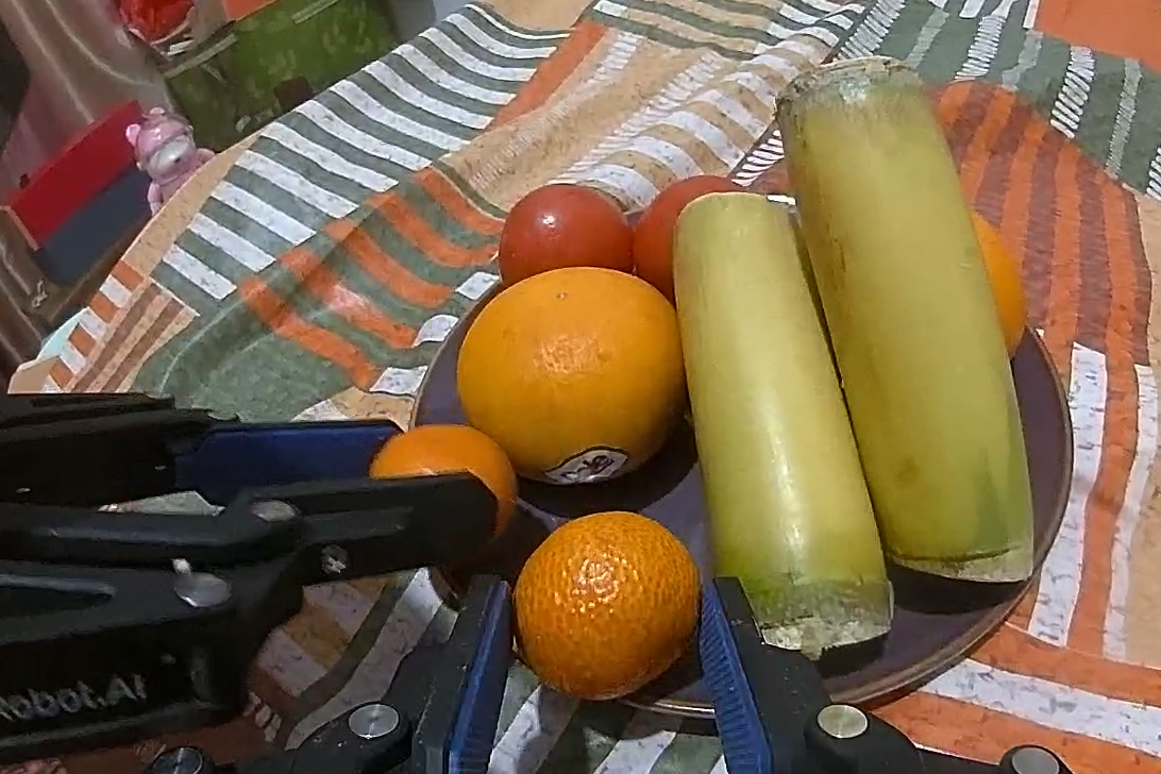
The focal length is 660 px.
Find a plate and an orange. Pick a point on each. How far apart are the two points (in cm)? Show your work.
Plate: pixel (940, 619), depth ≈ 12.3 cm
Orange: pixel (604, 600), depth ≈ 11.0 cm
Gap in the image plane ≈ 7.3 cm
Depth gap = 12.3 - 11.0 = 1.3 cm
Distance = sqrt(gap in the image plane^2 + depth gap^2) = sqrt(7.3^2 + 1.3^2) = 7.4 cm
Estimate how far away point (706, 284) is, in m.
0.15
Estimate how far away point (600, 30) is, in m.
0.38
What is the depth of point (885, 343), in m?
0.12
